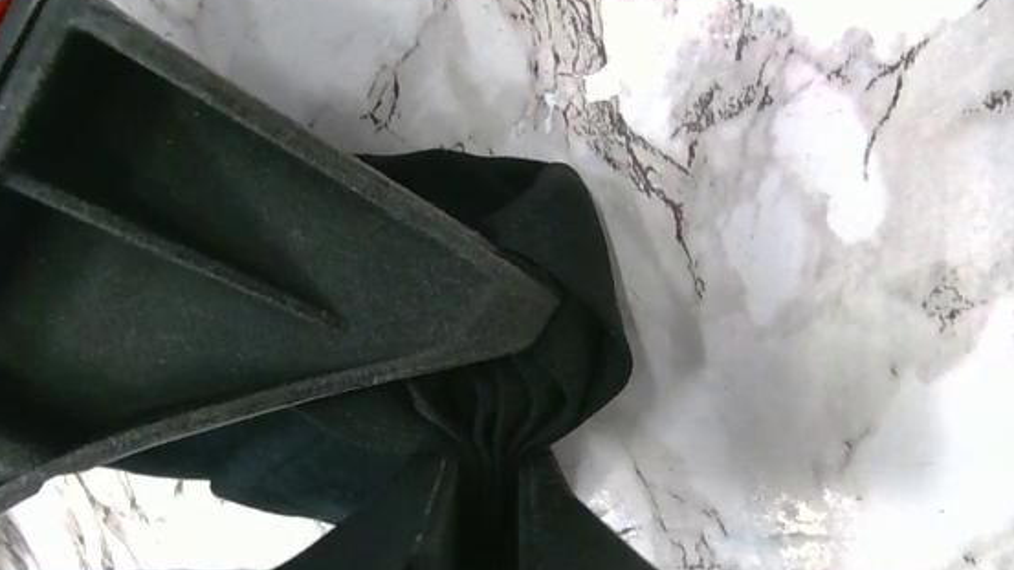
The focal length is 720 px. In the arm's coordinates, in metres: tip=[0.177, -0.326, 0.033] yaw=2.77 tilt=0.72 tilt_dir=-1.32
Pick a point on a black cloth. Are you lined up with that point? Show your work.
Black cloth: at (321, 459)
Where the gripper would land, going straight down: (535, 420)
Error right in the picture ≈ -0.042 m
Error up in the picture ≈ -0.008 m
Picture right, in the arm's axes = (cos(yaw), sin(yaw)) = (cos(2.77), sin(2.77)) = (-0.932, 0.363)
Picture up, in the arm's axes = (-sin(yaw), cos(yaw)) = (-0.363, -0.932)
Move = error right × picture right + error up × picture up = -0.042 × (-0.932, 0.363) + (-0.008) × (-0.363, -0.932) = (0.042, -0.008) m
Goal = tip + move = (0.177, -0.326) + (0.042, -0.008) = (0.219, -0.334) m
Length of the move = √(0.042² + (-0.008)²) = 0.043 m
Lined up (within 0.02 m)? 0.043 ≥ 0.02, so no
